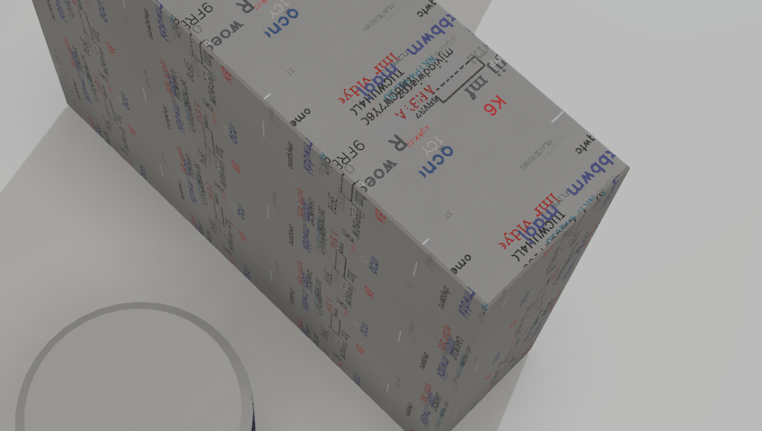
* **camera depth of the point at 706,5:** 23.4 inches
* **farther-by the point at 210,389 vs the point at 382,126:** 4.3 inches
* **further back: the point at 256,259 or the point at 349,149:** the point at 256,259
